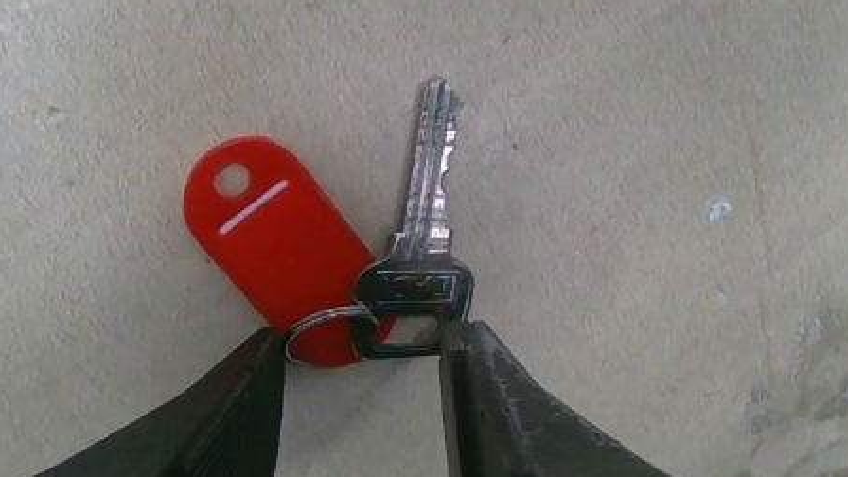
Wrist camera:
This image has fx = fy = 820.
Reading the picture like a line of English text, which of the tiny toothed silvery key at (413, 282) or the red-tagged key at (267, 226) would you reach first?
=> the red-tagged key
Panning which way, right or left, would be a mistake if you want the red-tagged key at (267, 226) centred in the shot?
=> right
